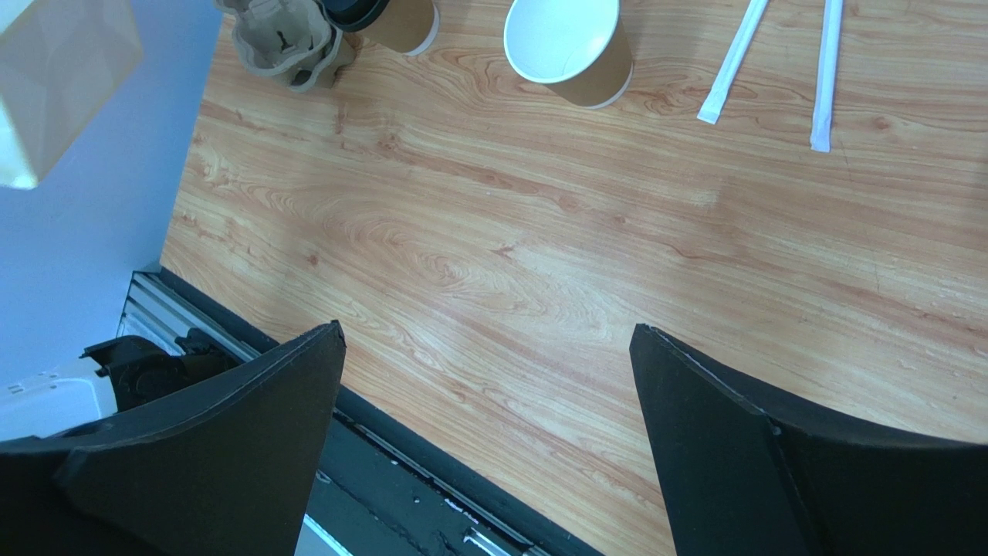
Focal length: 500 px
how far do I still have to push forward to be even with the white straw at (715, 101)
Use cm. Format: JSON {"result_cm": 26.5}
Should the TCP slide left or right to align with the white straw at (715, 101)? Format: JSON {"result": "right"}
